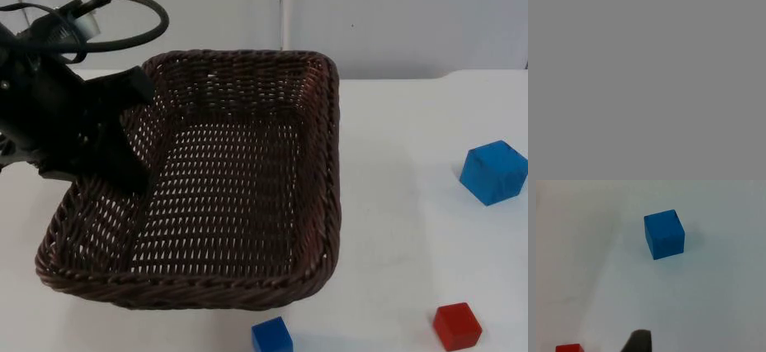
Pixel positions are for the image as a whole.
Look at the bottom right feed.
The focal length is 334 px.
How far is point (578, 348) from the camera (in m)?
0.40
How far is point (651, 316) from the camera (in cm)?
45.9
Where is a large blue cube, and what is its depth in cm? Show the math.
Location: (664, 234)
Endpoints: (659, 212), (670, 255)
Size in pixels = √((670 - 659)² + (255 - 212)²) = 44 px
Physical size ≈ 6.7 cm
Depth = focal length × physical size / size in pixels = 334 × 6.7 / 44 = 50.9 cm
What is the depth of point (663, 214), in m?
0.50
